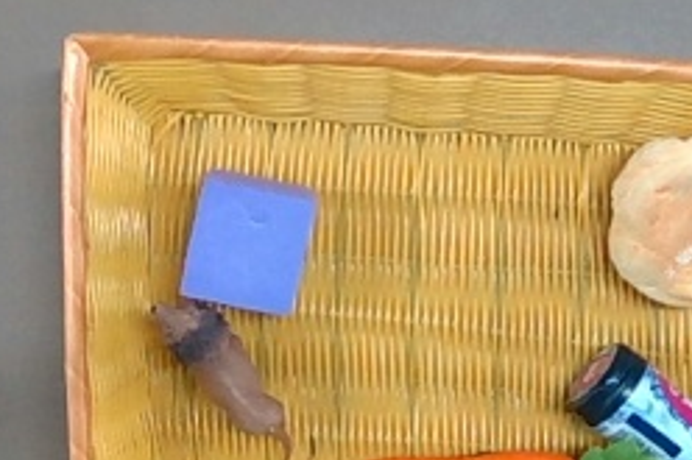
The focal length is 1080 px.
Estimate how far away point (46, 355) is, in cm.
63.0
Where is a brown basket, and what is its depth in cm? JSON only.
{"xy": [461, 285], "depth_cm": 61.6}
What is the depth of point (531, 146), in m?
0.601
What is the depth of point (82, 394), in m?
0.563
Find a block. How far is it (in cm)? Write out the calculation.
Position in the image: (255, 224)
Edge pixels: (236, 305), (263, 180)
Size in pixels = √((263 - 236)² + (305 - 180)²) = 128 px
Actual size ≈ 6.6 cm
Depth = focal length × actual size / size in pixels = 1080 × 6.6 / 128 = 55.7 cm
